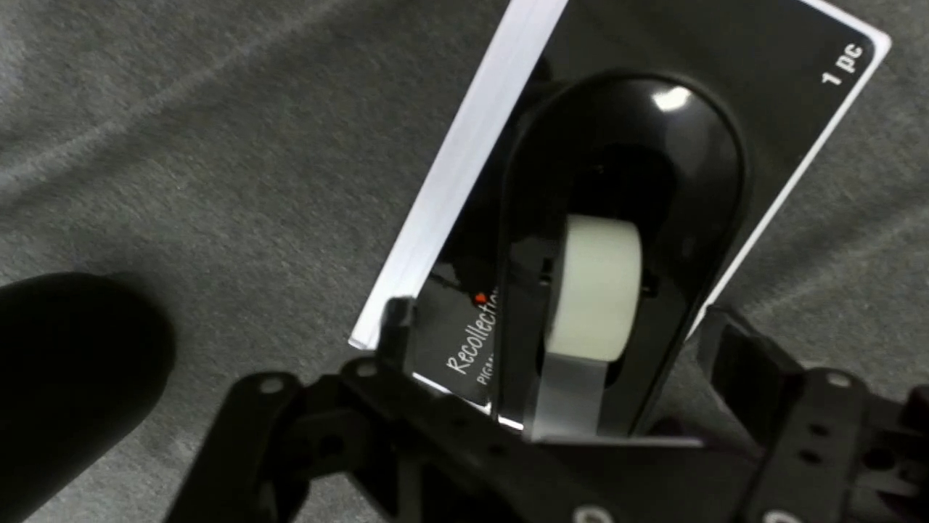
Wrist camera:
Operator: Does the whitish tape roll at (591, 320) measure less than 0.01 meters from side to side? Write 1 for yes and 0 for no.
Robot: 0
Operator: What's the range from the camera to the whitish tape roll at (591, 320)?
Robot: Somewhere near 14.4 centimeters.
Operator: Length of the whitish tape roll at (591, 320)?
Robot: About 3.9 centimeters, I think.
